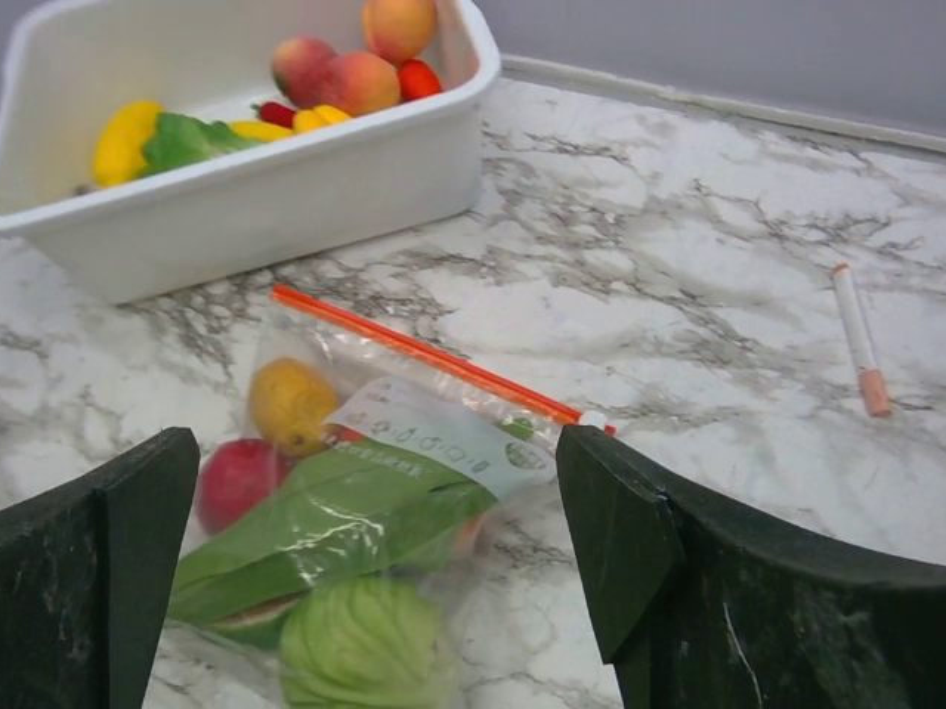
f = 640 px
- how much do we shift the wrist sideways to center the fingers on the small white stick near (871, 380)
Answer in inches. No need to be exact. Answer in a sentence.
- My estimate is 13 inches right.
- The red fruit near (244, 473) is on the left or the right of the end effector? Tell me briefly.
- left
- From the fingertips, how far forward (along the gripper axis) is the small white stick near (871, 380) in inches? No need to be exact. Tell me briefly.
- Around 7 inches forward.
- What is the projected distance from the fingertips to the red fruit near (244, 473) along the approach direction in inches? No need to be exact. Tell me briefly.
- Roughly 5 inches ahead of the tips.
